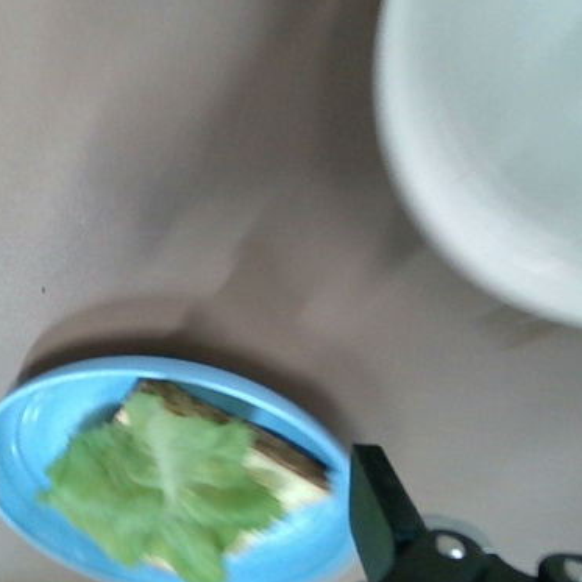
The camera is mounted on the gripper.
[INFO] jaw tip to the blue plate at 305,550 distance: 8.0 inches
[INFO] the green lettuce leaf at 159,487 left or right of hand: left
[INFO] the green lettuce leaf at 159,487 depth value: 11.1 inches
[INFO] wrist frame vert delta from the tool axis to the green lettuce leaf at 159,487: down 2.8 inches
